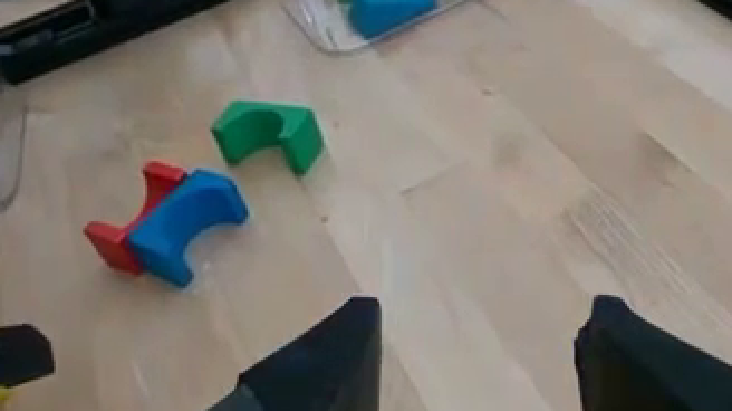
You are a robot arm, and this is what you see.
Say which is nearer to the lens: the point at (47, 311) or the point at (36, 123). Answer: The point at (47, 311), I think.
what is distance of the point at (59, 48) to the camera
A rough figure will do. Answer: Somewhere near 0.61 m.
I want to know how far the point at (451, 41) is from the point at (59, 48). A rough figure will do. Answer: It's about 0.33 m.
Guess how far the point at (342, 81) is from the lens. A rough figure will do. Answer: It's 0.51 m away.
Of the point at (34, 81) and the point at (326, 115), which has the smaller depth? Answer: Closer: the point at (326, 115)
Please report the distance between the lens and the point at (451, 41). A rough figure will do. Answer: I'd estimate 0.52 m.
